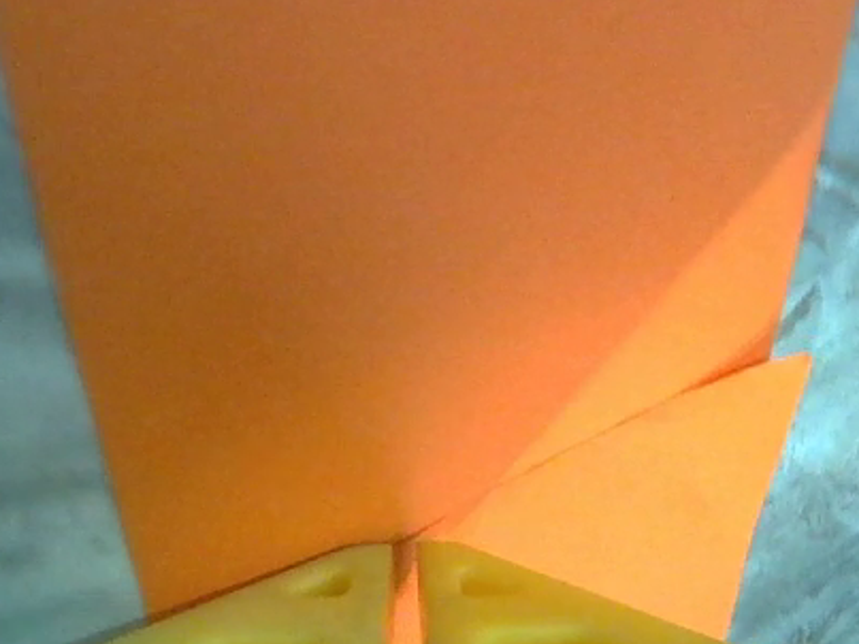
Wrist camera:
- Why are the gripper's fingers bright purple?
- They aren't purple; the gripper's fingers are yellow.
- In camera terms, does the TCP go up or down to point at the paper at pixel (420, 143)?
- Shift up, then it points at the paper at pixel (420, 143).
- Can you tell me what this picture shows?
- Two yellow gripper fingers are at the bottom edge over a flat orange sheet that looks like paper, with another orange piece at the lower right and a pale bluish-grey surface behind.
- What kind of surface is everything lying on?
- It is a pale bluish-grey surface with a streaky, slightly fuzzy look.
